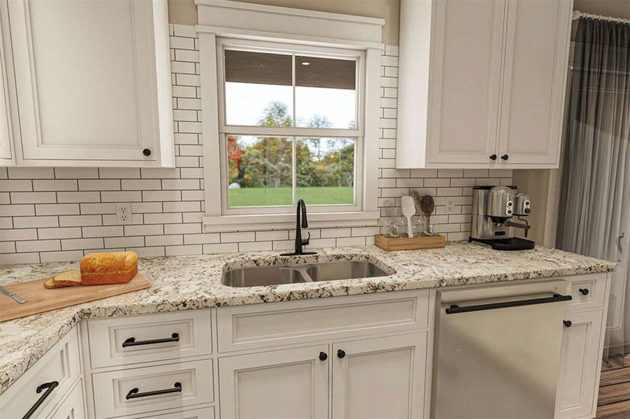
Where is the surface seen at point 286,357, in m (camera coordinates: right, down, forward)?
(-0.12, 0.62, 1.45)

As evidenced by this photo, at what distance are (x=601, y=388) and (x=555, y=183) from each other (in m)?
1.43

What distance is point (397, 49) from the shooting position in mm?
2131

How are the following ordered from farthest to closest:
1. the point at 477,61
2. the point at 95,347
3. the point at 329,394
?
the point at 477,61 → the point at 329,394 → the point at 95,347

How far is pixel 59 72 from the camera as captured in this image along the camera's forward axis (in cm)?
142

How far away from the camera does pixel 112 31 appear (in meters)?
1.45

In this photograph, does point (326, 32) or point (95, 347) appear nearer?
point (95, 347)

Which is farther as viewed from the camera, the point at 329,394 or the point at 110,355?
the point at 329,394

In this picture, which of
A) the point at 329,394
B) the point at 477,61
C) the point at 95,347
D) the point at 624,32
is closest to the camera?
the point at 95,347

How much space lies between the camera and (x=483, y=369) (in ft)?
5.38

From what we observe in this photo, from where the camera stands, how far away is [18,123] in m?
1.40

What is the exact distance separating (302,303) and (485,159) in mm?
1328

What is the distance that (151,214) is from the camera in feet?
6.23

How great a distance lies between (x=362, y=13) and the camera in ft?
6.75

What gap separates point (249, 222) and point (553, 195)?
217cm

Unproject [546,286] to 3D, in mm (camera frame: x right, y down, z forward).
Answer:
(1132, 377, 1688)

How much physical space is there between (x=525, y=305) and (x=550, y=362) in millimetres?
370

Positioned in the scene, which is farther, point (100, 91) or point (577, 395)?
point (577, 395)

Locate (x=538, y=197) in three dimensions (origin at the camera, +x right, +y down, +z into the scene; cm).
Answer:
(162, -8, 250)

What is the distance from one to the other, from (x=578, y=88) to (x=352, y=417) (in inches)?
100.0

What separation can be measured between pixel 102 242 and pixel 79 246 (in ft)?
0.35

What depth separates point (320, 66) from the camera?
6.96 ft

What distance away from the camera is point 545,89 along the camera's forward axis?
1979 millimetres
